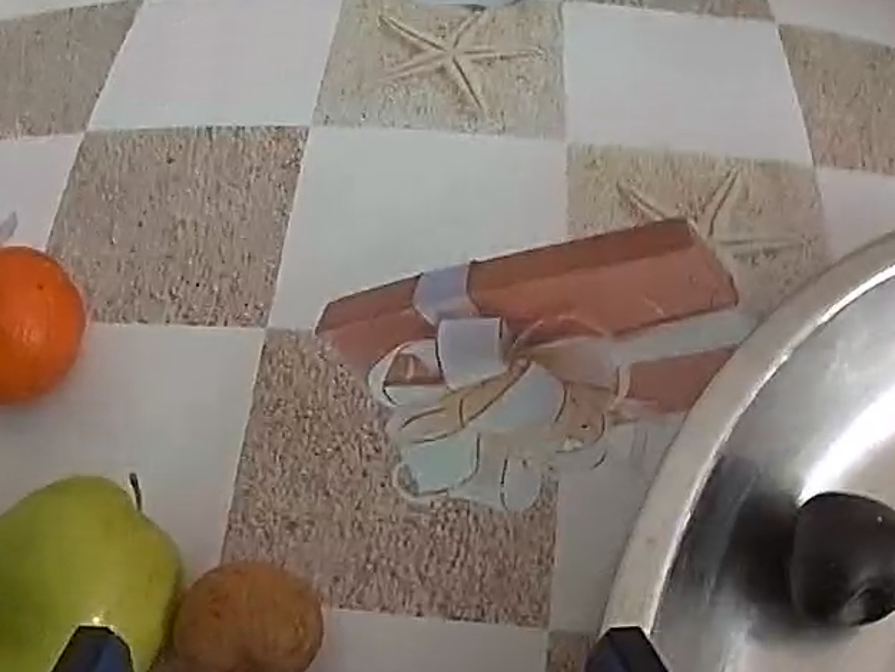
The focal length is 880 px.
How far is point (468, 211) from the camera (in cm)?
20.2
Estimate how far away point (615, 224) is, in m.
0.196
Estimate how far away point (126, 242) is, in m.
0.213
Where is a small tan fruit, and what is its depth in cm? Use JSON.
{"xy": [248, 632], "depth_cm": 14.2}
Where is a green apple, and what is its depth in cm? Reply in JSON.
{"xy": [72, 555], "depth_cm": 14.0}
